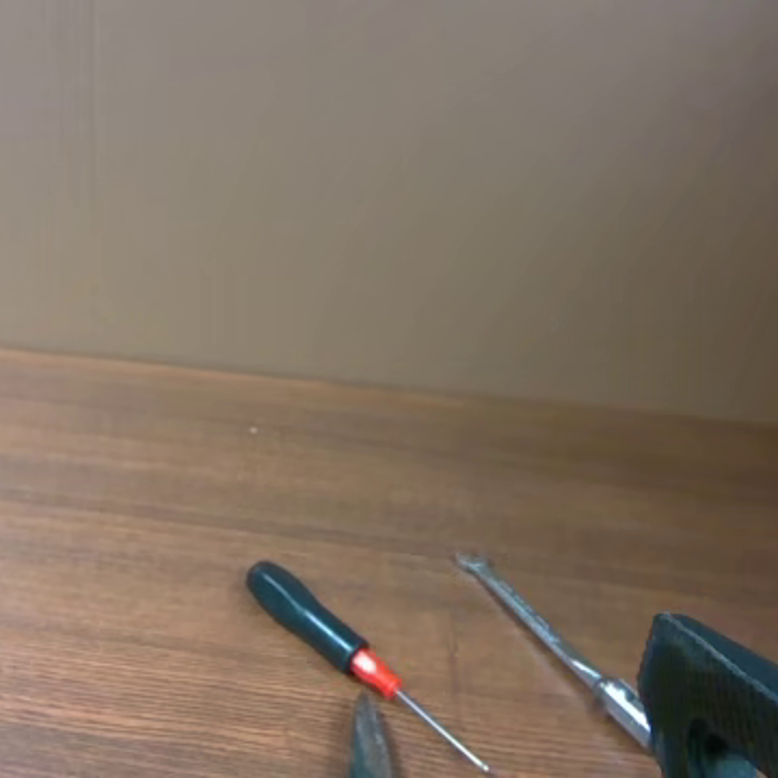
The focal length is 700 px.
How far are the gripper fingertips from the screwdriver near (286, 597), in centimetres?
It's 26.9 centimetres.
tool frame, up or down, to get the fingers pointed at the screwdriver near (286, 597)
The gripper should go down.
